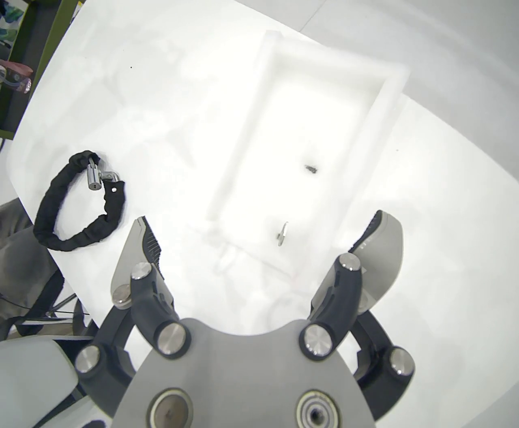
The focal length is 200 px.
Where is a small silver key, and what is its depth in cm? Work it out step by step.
Pixel: (283, 233)
Endpoints: (277, 245), (286, 221)
Size in the image = √((286 − 277)² + (245 − 221)²) = 26 px
Actual size ≈ 3.2 cm
Distance from the camera = focal length × actual size ÷ size in the image = 200 × 3.2 ÷ 26 = 24.6 cm
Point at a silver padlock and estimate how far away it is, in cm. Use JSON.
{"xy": [94, 178], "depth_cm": 30.5}
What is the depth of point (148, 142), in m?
0.321
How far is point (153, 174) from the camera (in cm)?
31.8
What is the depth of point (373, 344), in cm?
7.2
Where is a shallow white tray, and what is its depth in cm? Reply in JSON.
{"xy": [389, 86], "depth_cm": 18.3}
